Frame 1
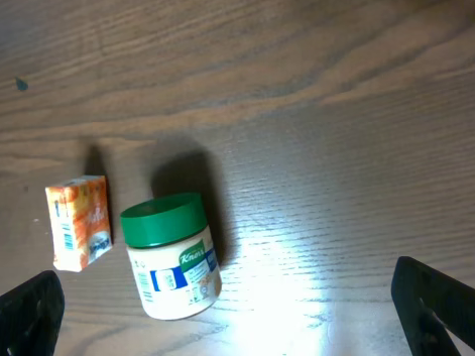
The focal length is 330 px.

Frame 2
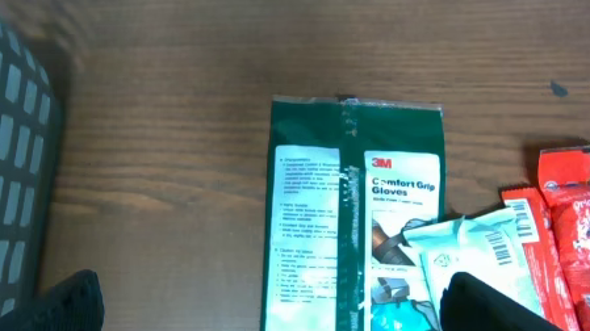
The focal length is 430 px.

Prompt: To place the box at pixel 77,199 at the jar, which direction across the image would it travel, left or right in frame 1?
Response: Right

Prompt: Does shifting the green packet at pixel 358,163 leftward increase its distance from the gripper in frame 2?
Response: No

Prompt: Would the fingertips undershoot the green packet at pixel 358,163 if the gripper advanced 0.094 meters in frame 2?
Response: Yes

